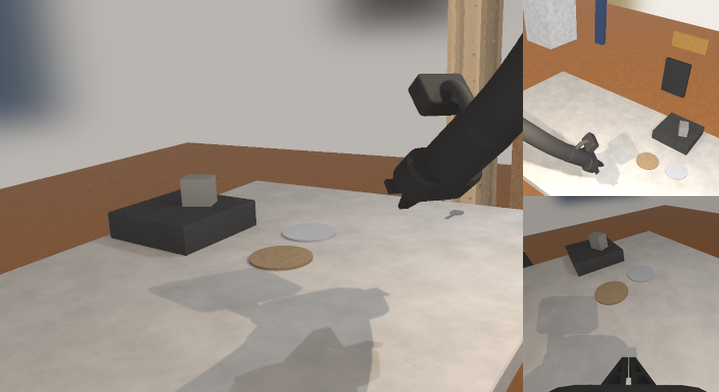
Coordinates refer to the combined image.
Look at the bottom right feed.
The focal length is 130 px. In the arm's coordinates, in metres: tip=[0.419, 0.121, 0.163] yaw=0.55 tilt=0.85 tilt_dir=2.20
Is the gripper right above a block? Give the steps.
Block: pixel (598, 240)
Going straight down, the gripper lands at: (635, 388)
Error right in the picture ~ -0.113 m
Error up in the picture ~ 0.400 m
Picture right, in the arm's axes = (cos(yaw), sin(yaw)) = (cos(0.55), sin(0.55)) = (0.853, 0.523)
Picture up, in the arm's axes = (-sin(yaw), cos(yaw)) = (-0.523, 0.853)
Move = error right * picture right + error up * picture up = -0.113 * (0.853, 0.523) + 0.400 * (-0.523, 0.853) = (-0.306, 0.282) m
Goal = tip + move = (0.419, 0.121) + (-0.306, 0.282) = (0.113, 0.403) m
Length of the move = sqrt((-0.306)**2 + 0.282**2) = 0.416 m
Lined up (within 0.02 m)? 0.416 >= 0.02, so no
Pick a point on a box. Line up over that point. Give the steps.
Box: pixel (593, 257)
Going straight down, the gripper lands at: (635, 388)
Error right in the picture ~ -0.128 m
Error up in the picture ~ 0.353 m
Picture right, in the arm's axes = (cos(yaw), sin(yaw)) = (cos(0.55), sin(0.55)) = (0.853, 0.523)
Picture up, in the arm's axes = (-sin(yaw), cos(yaw)) = (-0.523, 0.853)
Move = error right * picture right + error up * picture up = -0.128 * (0.853, 0.523) + 0.353 * (-0.523, 0.853) = (-0.294, 0.234) m
Goal = tip + move = (0.419, 0.121) + (-0.294, 0.234) = (0.125, 0.355) m
Length of the move = sqrt((-0.294)**2 + 0.234**2) = 0.376 m
Lined up before the move (within 0.02 m)? 0.376 >= 0.02, so no
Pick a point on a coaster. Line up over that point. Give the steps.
Coaster: pixel (611, 293)
Going straight down, the gripper lands at: (635, 388)
Error right in the picture ~ -0.061 m
Error up in the picture ~ 0.217 m
Picture right, in the arm's axes = (cos(yaw), sin(yaw)) = (cos(0.55), sin(0.55)) = (0.853, 0.523)
Picture up, in the arm's axes = (-sin(yaw), cos(yaw)) = (-0.523, 0.853)
Move = error right * picture right + error up * picture up = -0.061 * (0.853, 0.523) + 0.217 * (-0.523, 0.853) = (-0.166, 0.153) m
Goal = tip + move = (0.419, 0.121) + (-0.166, 0.153) = (0.253, 0.274) m
Length of the move = sqrt((-0.166)**2 + 0.153**2) = 0.226 m
Lined up before the move (within 0.02 m)? 0.226 >= 0.02, so no
